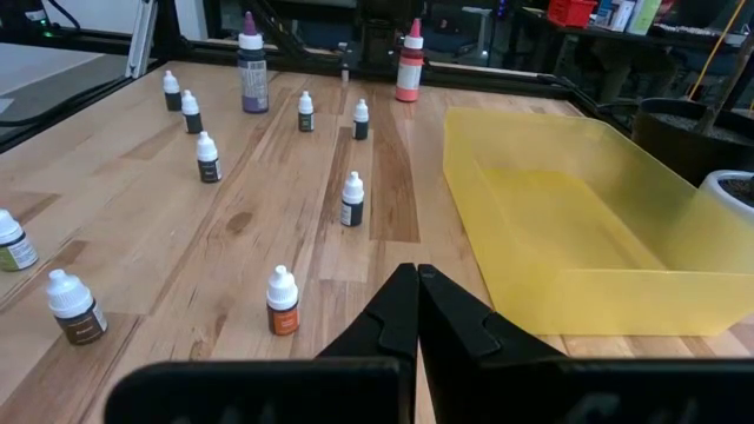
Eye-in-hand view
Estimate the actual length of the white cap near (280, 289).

about 27 mm

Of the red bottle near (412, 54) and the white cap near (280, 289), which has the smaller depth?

the white cap

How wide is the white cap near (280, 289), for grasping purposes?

about 17 mm

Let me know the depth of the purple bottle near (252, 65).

about 486 mm

